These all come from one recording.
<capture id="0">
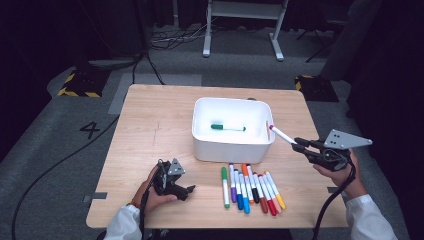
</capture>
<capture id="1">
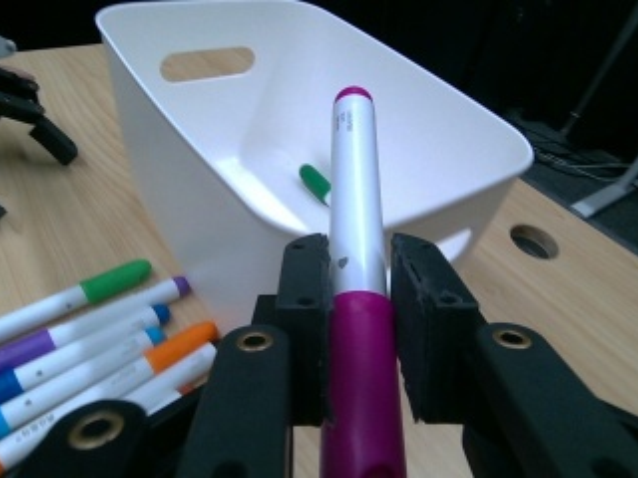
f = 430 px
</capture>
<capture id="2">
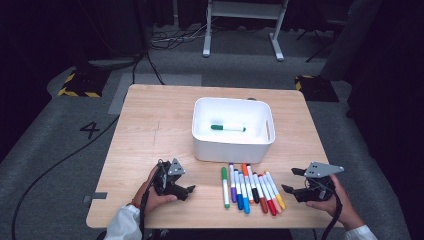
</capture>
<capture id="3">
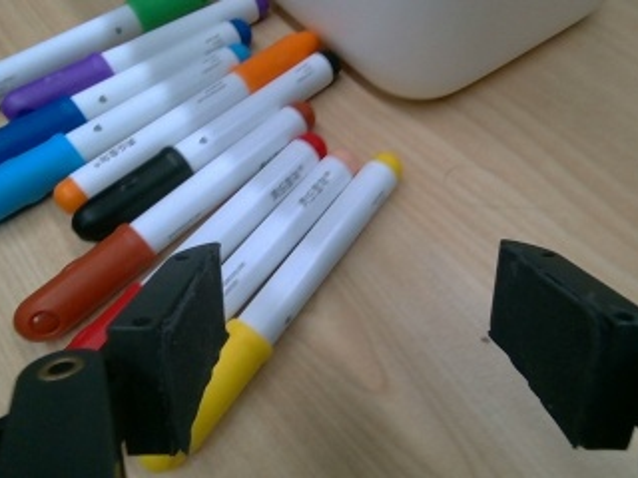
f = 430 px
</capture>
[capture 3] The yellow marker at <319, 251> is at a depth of 6 inches.
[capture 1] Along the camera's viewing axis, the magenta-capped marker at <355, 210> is 5 inches out.
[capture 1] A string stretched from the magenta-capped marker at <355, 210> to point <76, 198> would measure 13 inches.
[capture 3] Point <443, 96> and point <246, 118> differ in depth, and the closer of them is point <246, 118>.
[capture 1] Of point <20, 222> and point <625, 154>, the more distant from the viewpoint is point <625, 154>.
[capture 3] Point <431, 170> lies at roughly 7 inches from the camera.
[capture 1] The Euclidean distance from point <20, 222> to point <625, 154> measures 90 inches.
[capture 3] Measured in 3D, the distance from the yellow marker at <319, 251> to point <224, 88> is 3 inches.
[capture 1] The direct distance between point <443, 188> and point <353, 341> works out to 10 inches.
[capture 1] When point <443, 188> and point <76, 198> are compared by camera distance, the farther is point <76, 198>.
